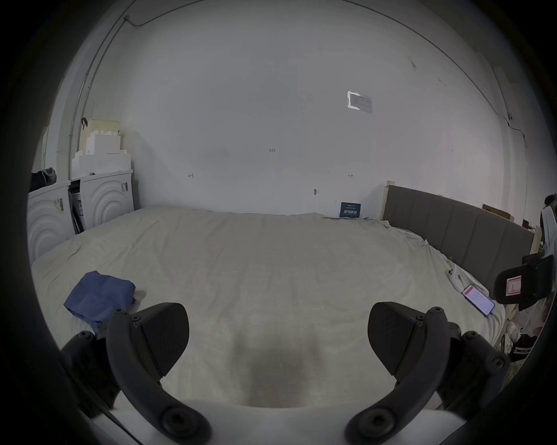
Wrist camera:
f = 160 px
Q1. What distance is point <329, 83> from the camera at? Give it in m. Return JSON.
A1. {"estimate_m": 0.930}

Q2. How far into the scene is point <338, 199>, counting from the camera? Give it in m. Return JSON.
A2. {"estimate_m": 1.215}

Q3. Camera distance of point <244, 136>? Give it in m. Return JSON.
A3. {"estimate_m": 1.072}

Q4. Could you estimate how far point <166, 208> is from the camera? Give it in m. Return JSON.
A4. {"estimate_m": 1.097}

Q5. Say the depth of point <161, 341>. Give it in m. Return JSON.
A5. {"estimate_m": 0.048}

Q6. Need depth of point <238, 124> from the camera. Give it in m. Return JSON.
A6. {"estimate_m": 1.043}

